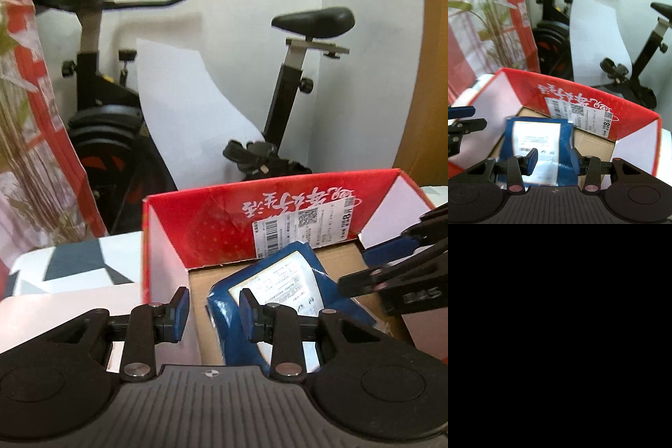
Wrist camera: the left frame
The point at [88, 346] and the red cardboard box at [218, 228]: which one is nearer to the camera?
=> From the camera's viewpoint, the closer of the point at [88, 346] and the red cardboard box at [218, 228] is the point at [88, 346].
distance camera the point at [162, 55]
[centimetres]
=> The camera is separated from the point at [162, 55] by 63.5 centimetres.
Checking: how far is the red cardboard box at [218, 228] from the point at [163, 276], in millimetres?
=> Going straight from the red cardboard box at [218, 228] to the point at [163, 276] covers 84 millimetres.
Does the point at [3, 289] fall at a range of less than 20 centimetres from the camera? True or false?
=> false
